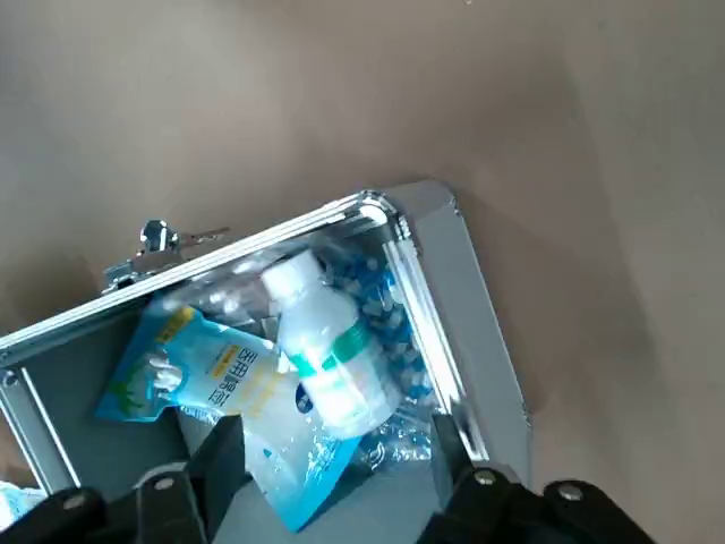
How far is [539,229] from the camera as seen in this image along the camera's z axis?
23.6 cm

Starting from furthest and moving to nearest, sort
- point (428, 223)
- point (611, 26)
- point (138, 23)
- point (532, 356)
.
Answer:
1. point (138, 23)
2. point (532, 356)
3. point (611, 26)
4. point (428, 223)

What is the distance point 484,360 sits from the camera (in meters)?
0.185

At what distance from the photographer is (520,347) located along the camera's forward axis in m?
0.255

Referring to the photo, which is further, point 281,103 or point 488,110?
point 281,103

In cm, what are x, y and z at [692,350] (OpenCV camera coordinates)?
(17.0, 4.0, 22.5)

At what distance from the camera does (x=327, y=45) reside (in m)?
0.251

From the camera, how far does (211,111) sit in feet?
0.944

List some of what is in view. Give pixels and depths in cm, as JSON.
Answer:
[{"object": "small disinfectant bottle", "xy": [329, 357], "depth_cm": 21.4}]

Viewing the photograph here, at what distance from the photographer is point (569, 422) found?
25.6cm

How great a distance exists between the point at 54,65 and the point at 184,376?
253mm

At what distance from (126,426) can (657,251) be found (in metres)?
0.332

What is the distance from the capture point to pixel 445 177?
247mm

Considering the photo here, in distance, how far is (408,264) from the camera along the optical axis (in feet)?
0.457

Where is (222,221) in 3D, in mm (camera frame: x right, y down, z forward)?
(-98, -37, 305)

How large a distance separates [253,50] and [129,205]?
0.501 feet

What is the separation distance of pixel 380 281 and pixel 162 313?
0.156 m

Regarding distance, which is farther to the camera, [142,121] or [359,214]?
[142,121]
